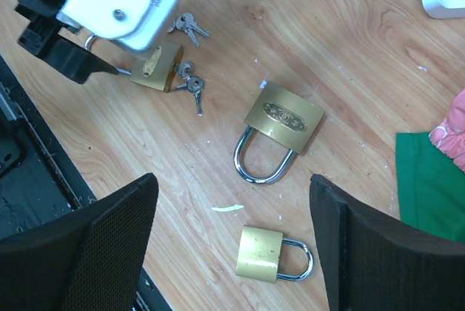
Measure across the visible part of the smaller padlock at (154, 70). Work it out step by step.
Real size ≈ 5.5 cm
Endpoints: (148, 86), (165, 41)
Apparent size = √((165 - 148)² + (86 - 41)²) = 48 px
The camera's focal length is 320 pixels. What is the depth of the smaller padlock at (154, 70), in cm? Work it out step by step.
Depth = focal length · real size / apparent size = 320 · 5.5 / 48 = 36.7 cm
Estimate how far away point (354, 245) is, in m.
0.087
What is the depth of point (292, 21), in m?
0.347
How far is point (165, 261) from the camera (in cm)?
33.1
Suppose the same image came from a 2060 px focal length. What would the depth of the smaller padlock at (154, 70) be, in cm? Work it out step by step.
Depth = focal length · real size / apparent size = 2060 · 5.5 / 48 = 236.0 cm
